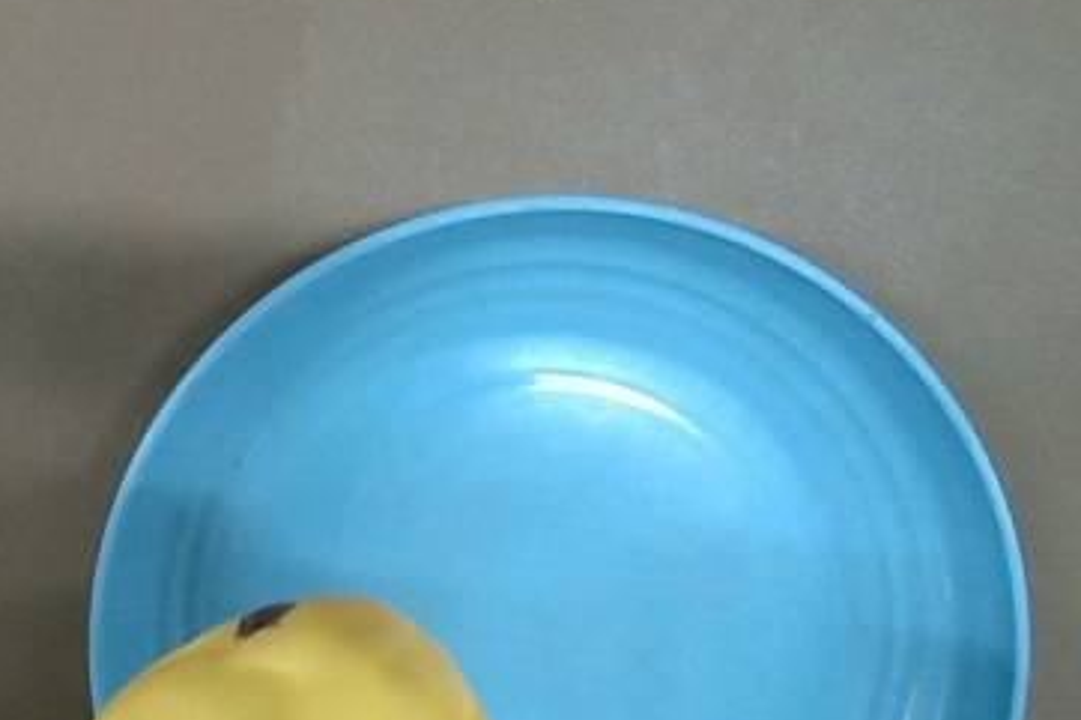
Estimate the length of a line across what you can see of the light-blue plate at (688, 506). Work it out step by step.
True span ≈ 18.5 cm
Edge pixels: (186, 376), (1024, 700)
Span in pixels = √((1024 - 186)² + (700 - 376)²) = 898 px
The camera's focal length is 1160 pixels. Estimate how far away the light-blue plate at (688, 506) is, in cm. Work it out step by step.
Depth = focal length × true span / span in pixels = 1160 × 18.5 / 898 = 23.9 cm
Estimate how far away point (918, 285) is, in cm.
25.2
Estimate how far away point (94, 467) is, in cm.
26.6
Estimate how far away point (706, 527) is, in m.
0.255
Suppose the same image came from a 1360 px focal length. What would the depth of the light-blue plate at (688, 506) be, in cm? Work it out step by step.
Depth = focal length × true span / span in pixels = 1360 × 18.5 / 898 = 28.0 cm
